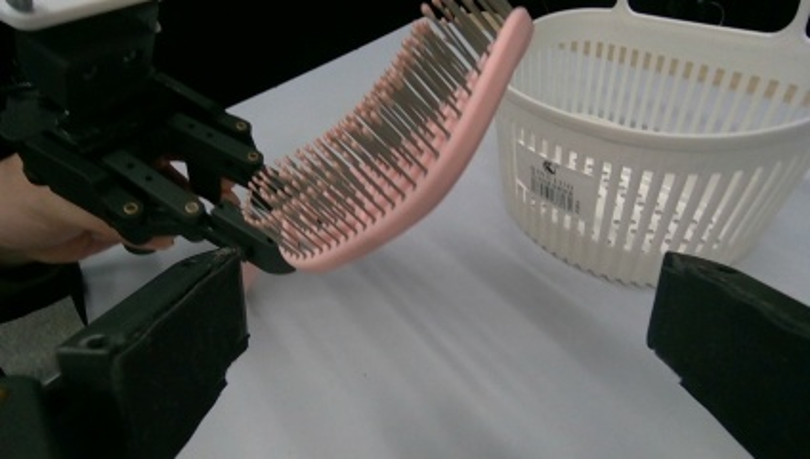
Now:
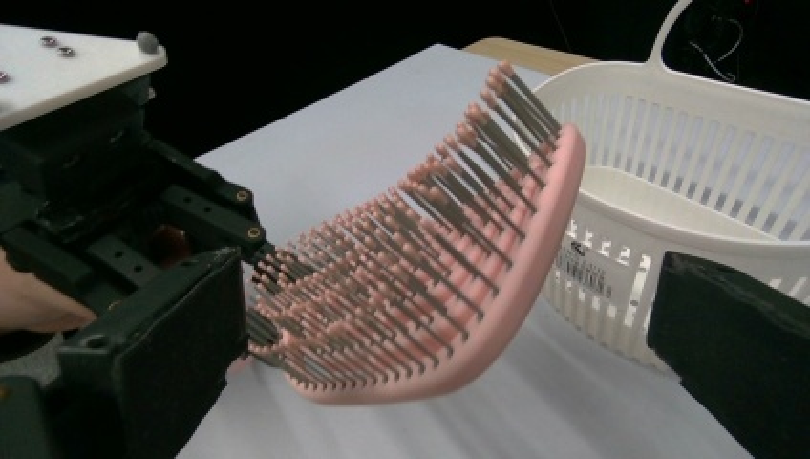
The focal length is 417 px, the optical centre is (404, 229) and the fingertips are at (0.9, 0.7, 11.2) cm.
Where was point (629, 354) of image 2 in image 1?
[598, 272]
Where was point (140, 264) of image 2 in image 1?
[150, 175]
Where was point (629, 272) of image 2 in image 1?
[593, 182]
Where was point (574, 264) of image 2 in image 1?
[546, 186]
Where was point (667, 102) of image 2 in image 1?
[633, 44]
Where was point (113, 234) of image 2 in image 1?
[125, 150]
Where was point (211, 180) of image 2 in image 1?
[212, 111]
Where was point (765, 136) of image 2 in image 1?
[719, 69]
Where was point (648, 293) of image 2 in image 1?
[610, 203]
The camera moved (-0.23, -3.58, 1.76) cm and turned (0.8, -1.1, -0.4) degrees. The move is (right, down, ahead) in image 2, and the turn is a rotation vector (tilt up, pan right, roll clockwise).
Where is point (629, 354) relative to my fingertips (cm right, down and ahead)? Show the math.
Same point in image 1: (598, 272)
Lens distortion: small
With the camera's turn undone = (598, 272) rotated by (-0.8, 1.1, 0.4) degrees = (608, 280)
Disparity in y = 280 − 354 = -74 px
Pixels from centre = 280 − 229 = 51 px
Depth = (focal length × move down − pixels from centre × move ahead) ÷ disparity = (417 × (-3.58) − 51 × 1.76) ÷ (-74) = (-1492.86 − 89.76) ÷ (-74) = -1582.62 ÷ (-74) = 21.4 cm
Right of the camera ≈ 11.7 cm
Down from the camera ≈ 6.5 cm
From the fingertips = (right, down, depth) − fingertips = (11.7, 6.5, 21.4) − (0.9, 0.7, 11.2) = (10.8, 5.8, 10.2) cm
Is that point where the fingertips would close? no
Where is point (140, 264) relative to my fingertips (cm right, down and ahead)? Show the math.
Same point in image 1: (150, 175)
Lens distortion: small
With the camera's turn undone = (150, 175) rotated by (-0.8, 1.1, 0.4) degrees = (162, 180)
Disparity in y = 180 − 264 = -84 px
Pixels from centre = 180 − 229 = -49 px
Depth = (focal length × move down − pixels from centre × move ahead) ÷ disparity = (417 × (-3.58) − (-49) × 1.76) ÷ (-84) = (-1492.86 − (-86.24)) ÷ (-84) = -1406.62 ÷ (-84) = 16.7 cm
Right of the camera = (x − centre x) × depth ÷ focal length = (140 − 404) × 16.7 ÷ 417 = -10.6 cm
Down from the camera = (y − centre y) × depth ÷ focal length = (264 − 229) × 16.7 ÷ 417 = 1.4 cm
From the fingertips = (right, down, depth) − fingertips = (-10.6, 1.4, 16.7) − (0.9, 0.7, 11.2) = (-11.5, 0.7, 5.5) cm
Is that point where the fingertips would close? no
